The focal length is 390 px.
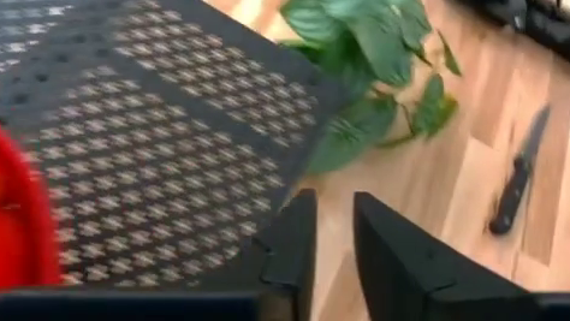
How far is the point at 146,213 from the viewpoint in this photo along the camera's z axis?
0.685 feet

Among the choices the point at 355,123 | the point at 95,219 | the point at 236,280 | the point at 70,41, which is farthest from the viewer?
the point at 355,123

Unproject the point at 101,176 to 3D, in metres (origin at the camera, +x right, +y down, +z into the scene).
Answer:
(-0.097, 0.008, 0.209)

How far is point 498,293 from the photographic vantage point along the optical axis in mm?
56

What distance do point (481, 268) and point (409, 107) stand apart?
31.7 cm

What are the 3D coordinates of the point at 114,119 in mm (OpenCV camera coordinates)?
(-95, -23, 220)

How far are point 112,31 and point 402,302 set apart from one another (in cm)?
23.3

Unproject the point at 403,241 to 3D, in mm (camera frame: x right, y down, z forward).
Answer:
(23, 16, 75)

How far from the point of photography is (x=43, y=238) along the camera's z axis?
0.449 feet

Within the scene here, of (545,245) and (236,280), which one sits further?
(545,245)

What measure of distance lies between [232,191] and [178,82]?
2.92 inches

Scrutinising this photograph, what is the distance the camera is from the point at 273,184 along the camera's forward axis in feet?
0.751

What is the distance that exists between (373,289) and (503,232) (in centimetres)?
39.1

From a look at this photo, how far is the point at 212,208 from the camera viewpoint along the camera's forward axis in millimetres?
217

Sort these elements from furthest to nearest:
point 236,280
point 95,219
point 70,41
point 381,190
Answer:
point 381,190 > point 70,41 > point 95,219 > point 236,280

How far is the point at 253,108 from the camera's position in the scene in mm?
241

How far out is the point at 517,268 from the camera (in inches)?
16.06

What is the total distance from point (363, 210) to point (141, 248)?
14.8 centimetres

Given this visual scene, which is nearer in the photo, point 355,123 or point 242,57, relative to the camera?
point 242,57

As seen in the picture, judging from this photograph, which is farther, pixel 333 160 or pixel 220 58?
pixel 333 160

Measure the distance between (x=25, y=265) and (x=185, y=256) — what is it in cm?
7.6

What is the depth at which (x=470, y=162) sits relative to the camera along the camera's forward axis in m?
0.437

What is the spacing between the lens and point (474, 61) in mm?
488
